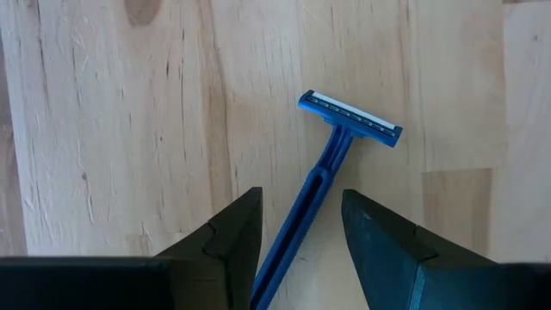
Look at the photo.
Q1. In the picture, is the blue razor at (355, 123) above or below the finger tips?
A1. Above

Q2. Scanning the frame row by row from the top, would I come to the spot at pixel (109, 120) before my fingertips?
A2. Yes

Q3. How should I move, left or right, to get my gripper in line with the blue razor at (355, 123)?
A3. Right

